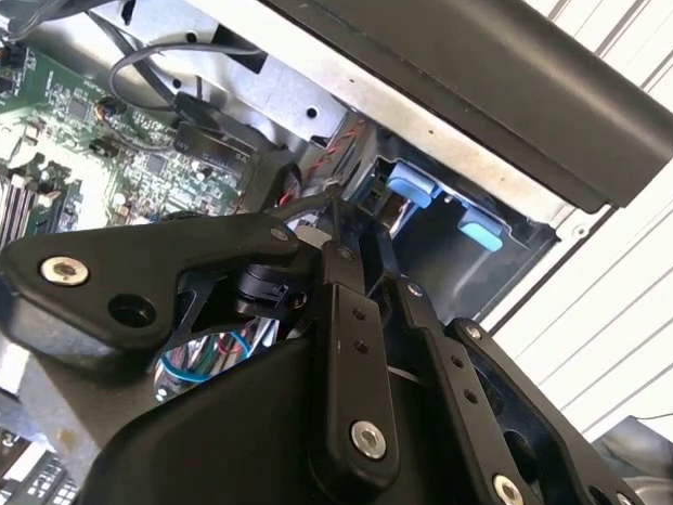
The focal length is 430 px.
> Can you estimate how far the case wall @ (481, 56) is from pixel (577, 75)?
Approximately 2.9 centimetres.
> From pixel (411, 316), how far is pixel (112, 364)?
Approximately 7.2 centimetres.
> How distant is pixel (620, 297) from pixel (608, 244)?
Approximately 5.1 centimetres.
